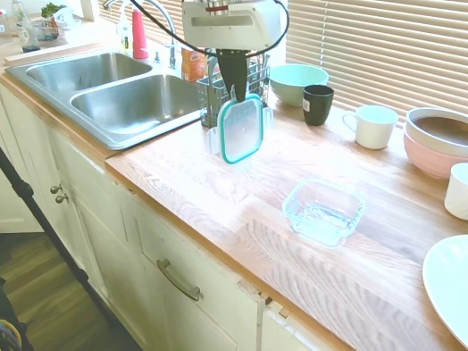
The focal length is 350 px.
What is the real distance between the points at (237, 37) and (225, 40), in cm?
2.8
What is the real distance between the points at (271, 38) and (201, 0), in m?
0.128
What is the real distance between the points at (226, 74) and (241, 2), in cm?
14.4
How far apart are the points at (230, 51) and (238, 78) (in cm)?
4.8
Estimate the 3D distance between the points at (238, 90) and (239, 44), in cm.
9.0
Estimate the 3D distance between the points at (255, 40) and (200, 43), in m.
0.131
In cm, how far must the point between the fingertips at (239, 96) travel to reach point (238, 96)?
1.6
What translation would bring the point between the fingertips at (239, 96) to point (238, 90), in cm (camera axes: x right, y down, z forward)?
-0.3, -0.9, -2.1
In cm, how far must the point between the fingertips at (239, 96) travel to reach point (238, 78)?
4.5
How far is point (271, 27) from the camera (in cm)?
52.7
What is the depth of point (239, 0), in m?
0.523
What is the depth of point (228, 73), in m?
0.627
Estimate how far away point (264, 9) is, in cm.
51.5
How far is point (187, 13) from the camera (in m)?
0.621
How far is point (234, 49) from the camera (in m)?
0.593
